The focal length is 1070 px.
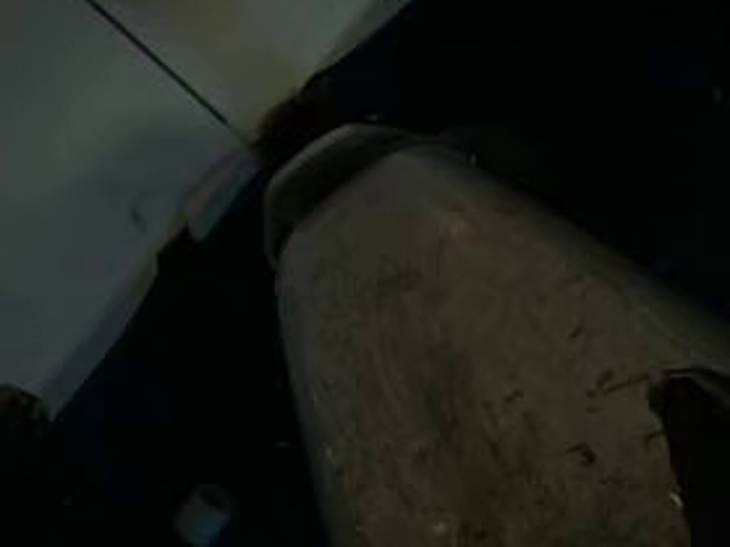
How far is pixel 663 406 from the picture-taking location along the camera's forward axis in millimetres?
114

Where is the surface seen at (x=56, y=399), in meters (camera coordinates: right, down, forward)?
(-0.143, 0.058, 0.484)

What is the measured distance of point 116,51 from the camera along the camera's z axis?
0.448 meters

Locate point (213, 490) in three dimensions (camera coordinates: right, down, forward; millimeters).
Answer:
(-72, 102, 499)

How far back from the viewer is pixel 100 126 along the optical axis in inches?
17.95

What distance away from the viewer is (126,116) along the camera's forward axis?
45.6 cm

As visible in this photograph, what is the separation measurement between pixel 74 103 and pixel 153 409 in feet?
0.475

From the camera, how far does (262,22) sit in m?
0.449

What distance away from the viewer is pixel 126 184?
46.4cm

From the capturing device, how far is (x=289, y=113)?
0.461 metres

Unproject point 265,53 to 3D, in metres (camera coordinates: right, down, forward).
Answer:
(-0.043, -0.094, 0.453)

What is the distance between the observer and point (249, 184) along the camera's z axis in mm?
468

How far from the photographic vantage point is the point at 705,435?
0.105m
